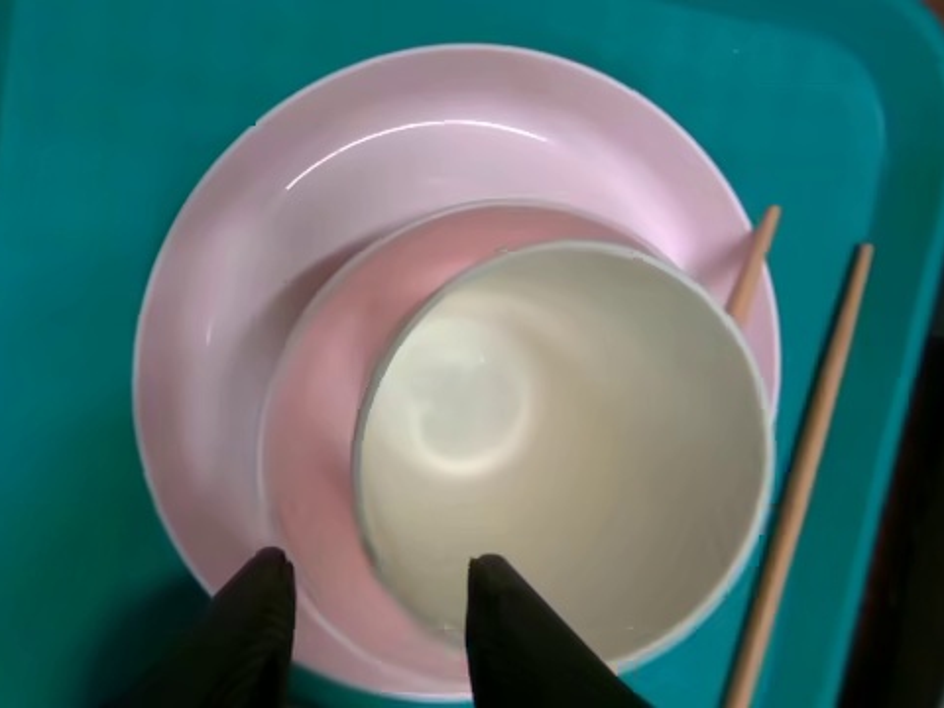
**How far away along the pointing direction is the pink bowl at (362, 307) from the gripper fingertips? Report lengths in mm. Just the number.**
75

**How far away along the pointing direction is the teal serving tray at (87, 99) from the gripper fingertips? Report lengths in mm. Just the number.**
123

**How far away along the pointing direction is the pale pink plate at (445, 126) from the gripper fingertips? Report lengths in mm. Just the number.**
124

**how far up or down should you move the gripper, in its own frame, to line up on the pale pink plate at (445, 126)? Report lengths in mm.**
up 51

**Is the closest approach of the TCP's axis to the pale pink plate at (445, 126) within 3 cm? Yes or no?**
no

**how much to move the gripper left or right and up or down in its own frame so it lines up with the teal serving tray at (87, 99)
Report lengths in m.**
left 0.084, up 0.058

